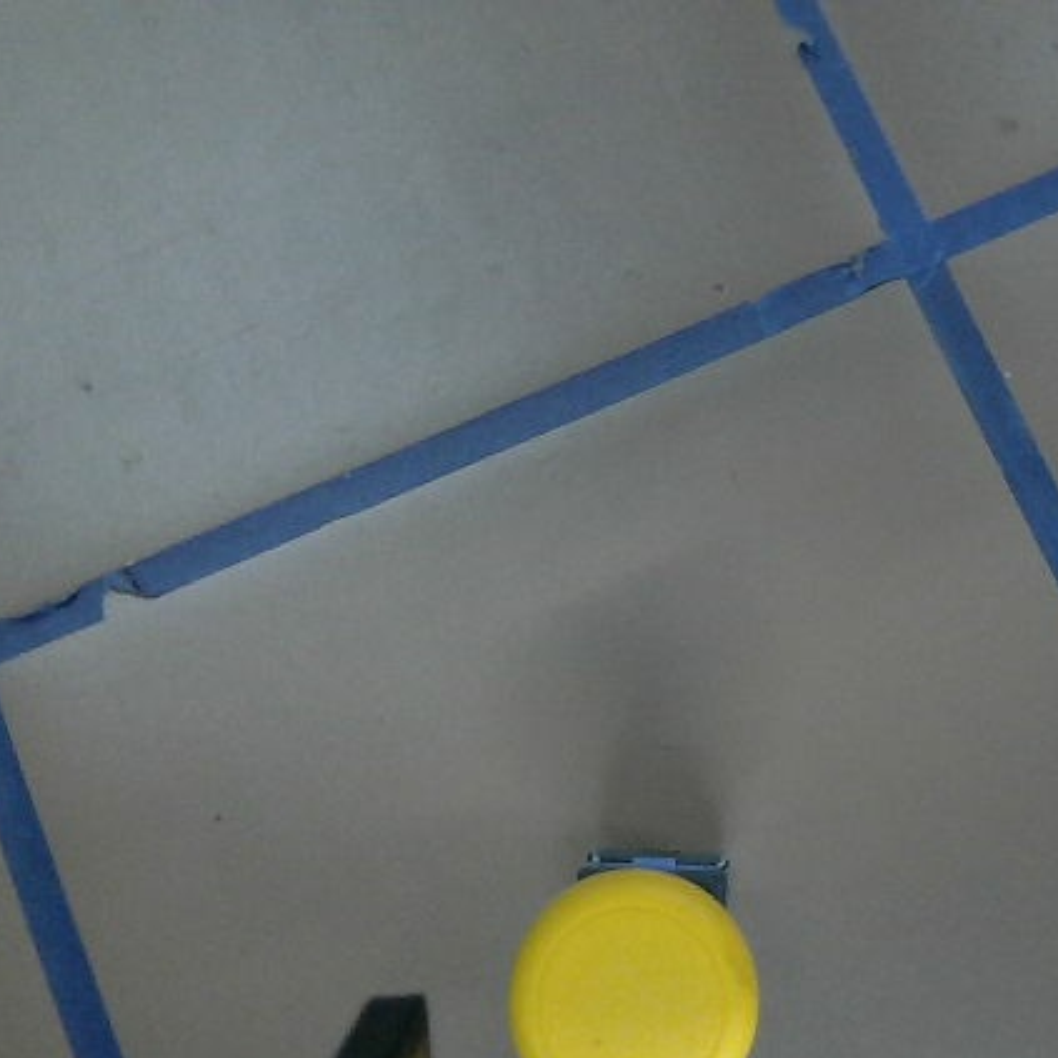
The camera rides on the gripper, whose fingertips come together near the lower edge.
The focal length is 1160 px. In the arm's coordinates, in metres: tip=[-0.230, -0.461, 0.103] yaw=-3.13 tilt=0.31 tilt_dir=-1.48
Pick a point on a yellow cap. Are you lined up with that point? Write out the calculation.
Yellow cap: pixel (634, 1006)
Spot straight below the gripper: (765, 995)
Gap right in the picture ≈ -0.020 m
Gap up in the picture ≈ -0.002 m
Picture right, in the arm's axes = (cos(yaw), sin(yaw)) = (cos(-3.13), sin(-3.13)) = (-1.000, -0.012)
Picture up, in the arm's axes = (-sin(yaw), cos(yaw)) = (0.012, -1.000)
Move = gap right × picture right + gap up × picture up = -0.020 × (-1.000, -0.012) + (-0.002) × (0.012, -1.000) = (0.020, 0.002) m
Goal = tip + move = (-0.230, -0.461) + (0.020, 0.002) = (-0.210, -0.459) m
Distance to move = √(0.020² + 0.002²) = 0.02010 m
Lined up (within 0.02 m)? 0.02010 ≥ 0.02, so no
